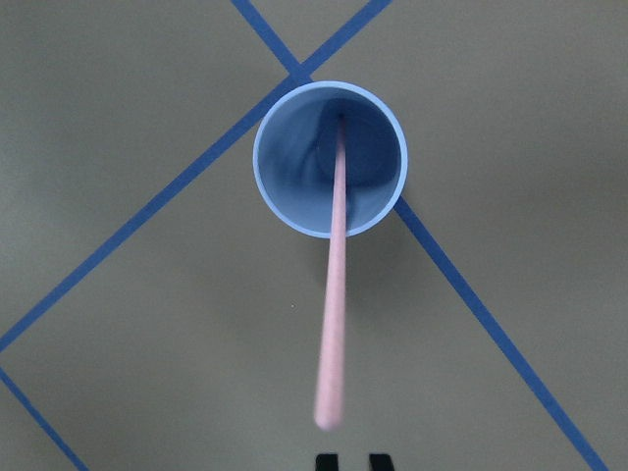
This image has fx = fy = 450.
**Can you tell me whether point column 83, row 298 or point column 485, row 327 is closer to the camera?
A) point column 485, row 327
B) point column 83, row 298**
A

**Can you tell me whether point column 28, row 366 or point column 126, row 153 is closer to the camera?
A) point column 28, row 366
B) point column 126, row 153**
B

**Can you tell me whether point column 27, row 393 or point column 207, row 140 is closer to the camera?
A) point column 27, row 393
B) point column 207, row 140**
B

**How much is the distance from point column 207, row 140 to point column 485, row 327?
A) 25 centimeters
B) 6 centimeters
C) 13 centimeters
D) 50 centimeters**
A

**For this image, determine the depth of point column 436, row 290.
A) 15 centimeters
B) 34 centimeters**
B

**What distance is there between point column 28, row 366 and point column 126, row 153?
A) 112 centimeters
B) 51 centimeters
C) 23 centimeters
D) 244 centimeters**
C

